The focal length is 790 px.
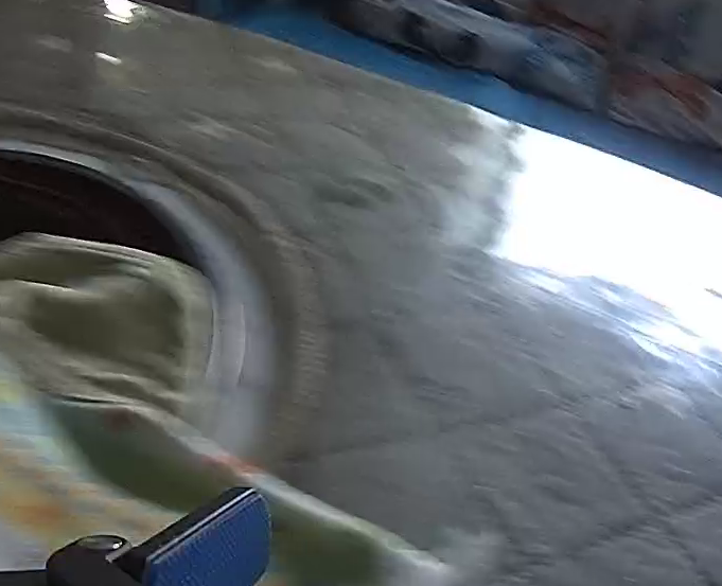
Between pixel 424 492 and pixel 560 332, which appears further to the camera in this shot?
pixel 560 332

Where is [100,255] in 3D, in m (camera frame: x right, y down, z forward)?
(-0.089, -0.012, 0.257)

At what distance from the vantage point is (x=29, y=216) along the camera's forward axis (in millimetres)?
307

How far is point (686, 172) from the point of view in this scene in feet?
4.644

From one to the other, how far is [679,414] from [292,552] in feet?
0.546

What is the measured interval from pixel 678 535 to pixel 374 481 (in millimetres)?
96

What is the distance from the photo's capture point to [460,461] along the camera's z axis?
0.781 feet

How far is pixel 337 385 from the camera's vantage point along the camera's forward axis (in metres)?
0.257

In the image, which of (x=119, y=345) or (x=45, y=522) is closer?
(x=45, y=522)

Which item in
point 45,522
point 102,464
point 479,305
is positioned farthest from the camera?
point 479,305

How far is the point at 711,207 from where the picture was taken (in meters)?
0.443

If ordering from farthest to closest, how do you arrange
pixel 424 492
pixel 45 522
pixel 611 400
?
1. pixel 611 400
2. pixel 424 492
3. pixel 45 522

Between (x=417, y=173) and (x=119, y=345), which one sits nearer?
(x=119, y=345)

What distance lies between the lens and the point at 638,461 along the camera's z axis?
0.820 feet

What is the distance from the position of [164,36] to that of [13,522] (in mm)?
400

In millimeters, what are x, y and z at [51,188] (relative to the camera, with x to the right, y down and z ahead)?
(-137, -45, 326)

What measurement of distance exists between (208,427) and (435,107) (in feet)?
1.007

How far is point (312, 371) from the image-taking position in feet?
0.854

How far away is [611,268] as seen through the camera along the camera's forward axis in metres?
0.355

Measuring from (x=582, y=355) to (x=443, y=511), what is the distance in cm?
10.4

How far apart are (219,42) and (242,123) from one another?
0.428 feet

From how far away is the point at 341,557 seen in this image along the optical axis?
0.175 meters

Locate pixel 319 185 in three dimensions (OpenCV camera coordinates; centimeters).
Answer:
(-2.0, -4.9, 36.5)
